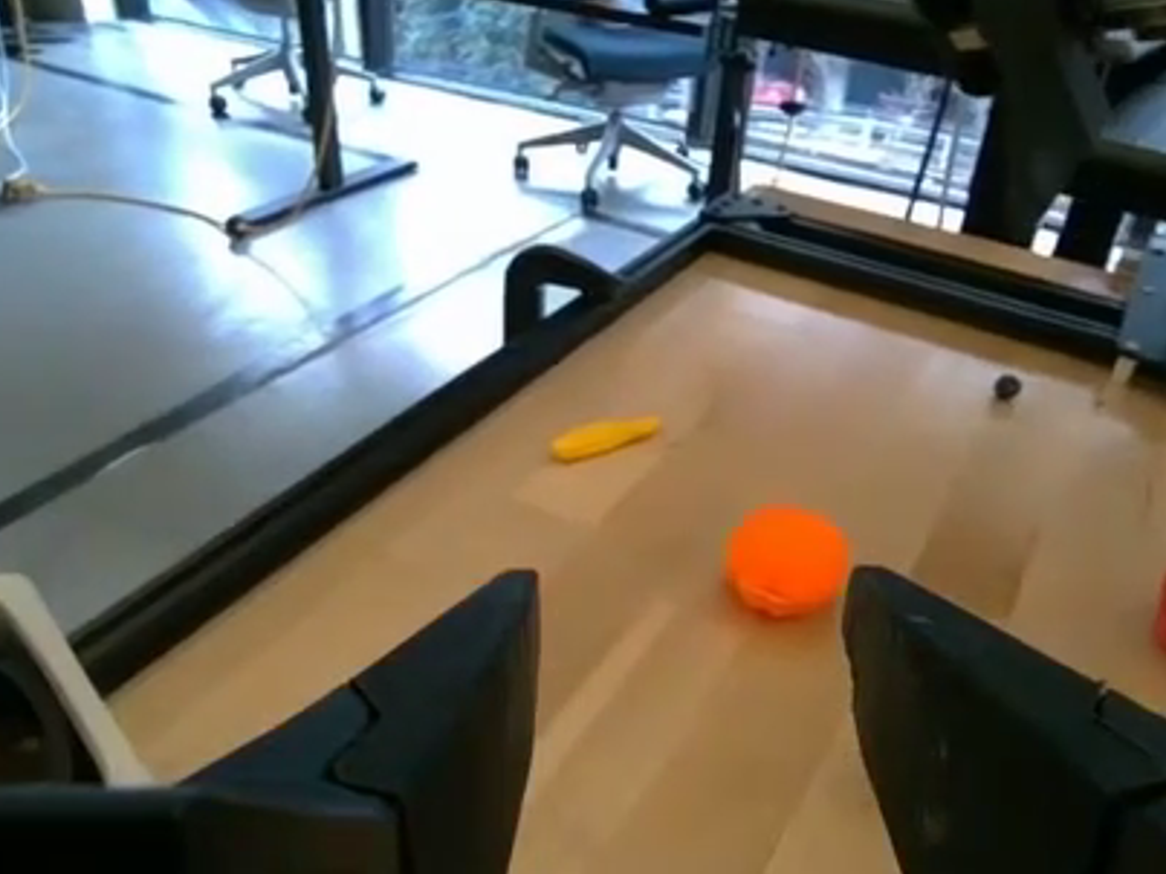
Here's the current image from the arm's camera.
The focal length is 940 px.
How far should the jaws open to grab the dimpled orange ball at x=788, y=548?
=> 5.1 cm
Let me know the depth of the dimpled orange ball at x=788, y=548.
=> 40.4 cm
